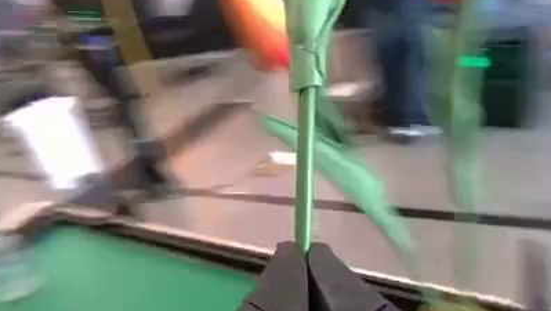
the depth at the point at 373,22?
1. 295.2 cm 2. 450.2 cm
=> 1.
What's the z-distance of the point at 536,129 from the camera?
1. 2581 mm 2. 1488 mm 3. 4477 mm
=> 1.
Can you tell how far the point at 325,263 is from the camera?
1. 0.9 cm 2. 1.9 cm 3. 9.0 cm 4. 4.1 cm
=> 3.
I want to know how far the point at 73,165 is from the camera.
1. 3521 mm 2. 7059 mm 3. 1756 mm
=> 1.
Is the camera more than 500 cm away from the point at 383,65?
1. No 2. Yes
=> 1.
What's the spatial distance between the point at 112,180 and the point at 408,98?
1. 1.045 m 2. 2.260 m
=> 2.
